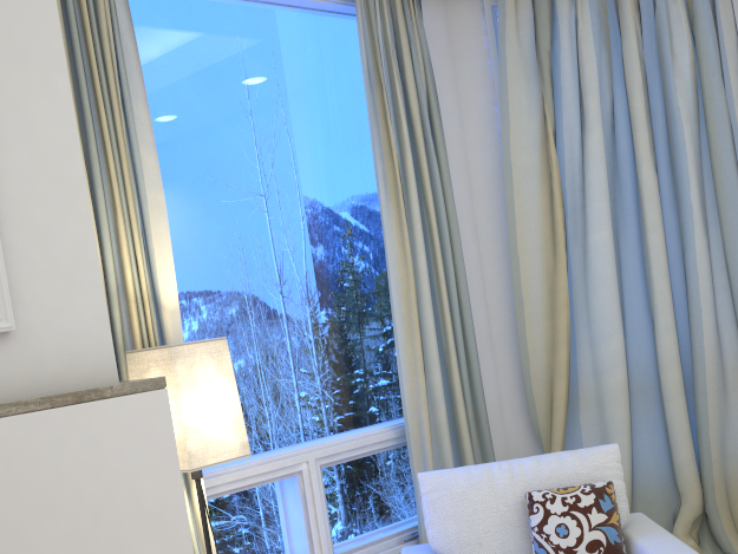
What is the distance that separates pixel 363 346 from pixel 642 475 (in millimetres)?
1212

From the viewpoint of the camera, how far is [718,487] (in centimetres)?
385

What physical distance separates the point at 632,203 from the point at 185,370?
206 cm

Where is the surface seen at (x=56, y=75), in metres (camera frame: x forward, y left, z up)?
(2.45, 0.71, 0.45)

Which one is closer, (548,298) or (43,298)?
(43,298)

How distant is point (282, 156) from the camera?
139 inches

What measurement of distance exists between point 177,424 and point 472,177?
1.89 m

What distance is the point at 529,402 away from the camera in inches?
157

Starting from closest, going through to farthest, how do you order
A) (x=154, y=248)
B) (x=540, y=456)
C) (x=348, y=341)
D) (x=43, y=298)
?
(x=43, y=298) → (x=154, y=248) → (x=540, y=456) → (x=348, y=341)

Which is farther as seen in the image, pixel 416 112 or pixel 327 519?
pixel 416 112

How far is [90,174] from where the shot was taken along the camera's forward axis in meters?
2.86

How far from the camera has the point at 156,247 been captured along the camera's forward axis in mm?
2923

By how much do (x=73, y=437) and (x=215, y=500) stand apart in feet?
2.99

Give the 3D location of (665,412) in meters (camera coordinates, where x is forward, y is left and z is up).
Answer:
(3.89, -1.11, -0.51)

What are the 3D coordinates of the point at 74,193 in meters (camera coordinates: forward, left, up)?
(2.43, 0.67, 0.19)

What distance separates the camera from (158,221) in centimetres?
294

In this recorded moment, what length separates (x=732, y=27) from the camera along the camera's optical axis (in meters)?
3.98

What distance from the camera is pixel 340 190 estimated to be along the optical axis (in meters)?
3.69

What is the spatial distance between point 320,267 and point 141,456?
135 cm

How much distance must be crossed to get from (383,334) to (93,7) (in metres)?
1.47

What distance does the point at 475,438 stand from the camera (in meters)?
3.74

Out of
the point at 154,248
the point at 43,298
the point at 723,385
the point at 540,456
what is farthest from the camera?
the point at 723,385

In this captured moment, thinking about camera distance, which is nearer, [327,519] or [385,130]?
[327,519]
